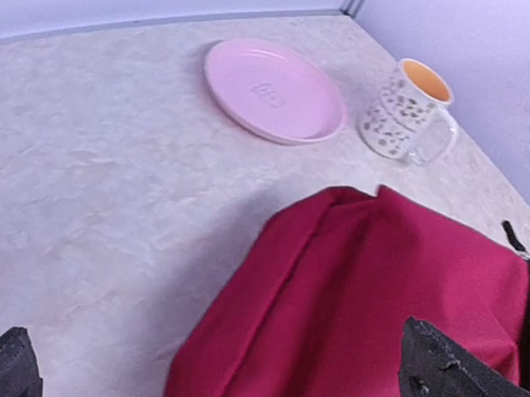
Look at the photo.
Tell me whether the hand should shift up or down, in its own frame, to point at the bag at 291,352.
down
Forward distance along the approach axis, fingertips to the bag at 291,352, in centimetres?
9.5 centimetres
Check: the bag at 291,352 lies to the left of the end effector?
no
